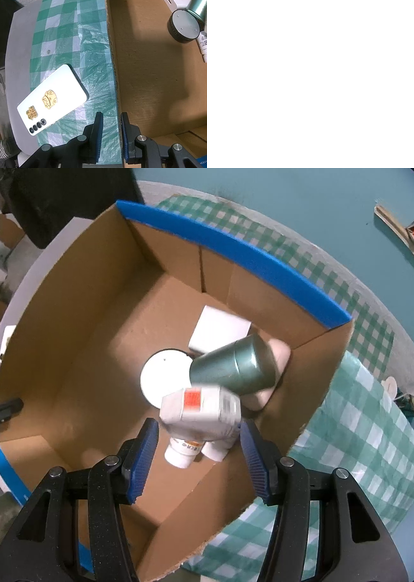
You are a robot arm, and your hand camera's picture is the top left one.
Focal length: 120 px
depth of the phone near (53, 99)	7.8 inches
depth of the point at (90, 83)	7.6 inches
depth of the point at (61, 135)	7.9 inches
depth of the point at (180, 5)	5.7 inches
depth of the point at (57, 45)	8.0 inches
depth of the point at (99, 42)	7.6 inches
